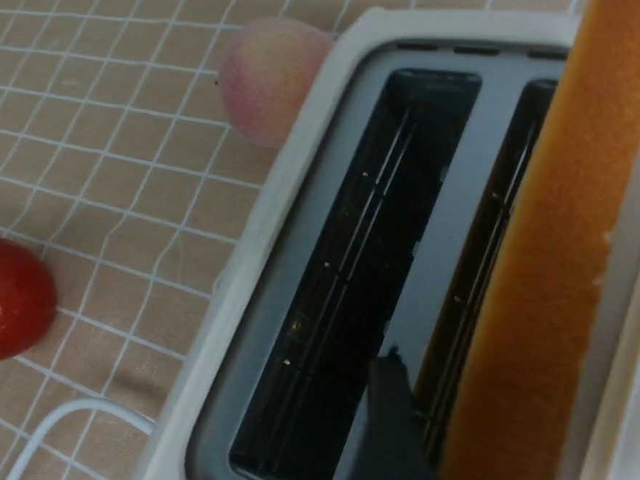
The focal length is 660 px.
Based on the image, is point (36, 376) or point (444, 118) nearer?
point (444, 118)

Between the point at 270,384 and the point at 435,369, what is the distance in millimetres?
46

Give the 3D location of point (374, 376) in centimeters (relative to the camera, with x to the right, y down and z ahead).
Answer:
(0.9, 2.2, 10.5)

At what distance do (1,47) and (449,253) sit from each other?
1.945ft

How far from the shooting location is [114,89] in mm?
530

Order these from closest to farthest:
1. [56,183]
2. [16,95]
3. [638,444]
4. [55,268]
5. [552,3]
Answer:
1. [638,444]
2. [552,3]
3. [55,268]
4. [56,183]
5. [16,95]

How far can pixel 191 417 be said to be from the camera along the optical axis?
178 millimetres

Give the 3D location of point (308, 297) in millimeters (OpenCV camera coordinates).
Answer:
(-3, 17, 193)

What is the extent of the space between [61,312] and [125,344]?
6.8 cm

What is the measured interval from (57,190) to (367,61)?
14.45 inches

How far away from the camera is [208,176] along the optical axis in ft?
1.479

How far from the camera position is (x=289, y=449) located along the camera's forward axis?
19.2 cm

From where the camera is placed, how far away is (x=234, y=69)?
39.2 centimetres

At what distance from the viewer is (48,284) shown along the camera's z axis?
0.438 meters

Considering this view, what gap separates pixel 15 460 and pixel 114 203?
186 mm

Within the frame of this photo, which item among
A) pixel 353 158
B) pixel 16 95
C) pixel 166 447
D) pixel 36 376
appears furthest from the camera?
pixel 16 95

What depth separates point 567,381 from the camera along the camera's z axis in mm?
130

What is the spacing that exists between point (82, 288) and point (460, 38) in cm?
33.7

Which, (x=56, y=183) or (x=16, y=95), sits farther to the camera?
(x=16, y=95)

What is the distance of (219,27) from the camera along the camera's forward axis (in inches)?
20.08

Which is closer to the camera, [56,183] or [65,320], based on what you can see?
[65,320]

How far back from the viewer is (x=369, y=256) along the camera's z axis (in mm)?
215

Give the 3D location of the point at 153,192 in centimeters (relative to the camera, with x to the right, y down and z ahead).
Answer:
(-11.9, -3.4, 46.5)
